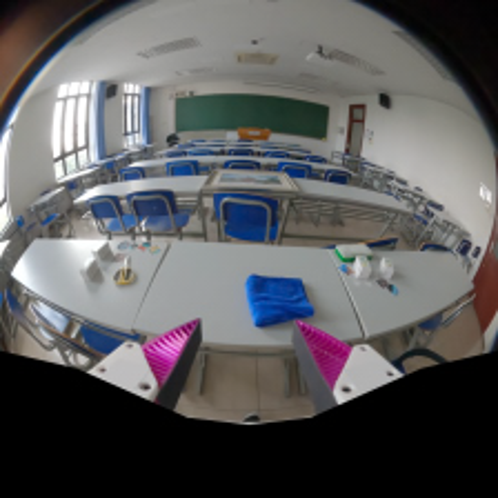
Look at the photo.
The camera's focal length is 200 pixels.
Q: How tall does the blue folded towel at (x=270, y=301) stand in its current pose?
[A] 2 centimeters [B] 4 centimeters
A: B
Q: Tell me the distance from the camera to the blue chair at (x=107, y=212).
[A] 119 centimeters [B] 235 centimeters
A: A
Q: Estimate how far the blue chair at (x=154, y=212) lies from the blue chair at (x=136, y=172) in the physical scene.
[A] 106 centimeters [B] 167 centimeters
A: A
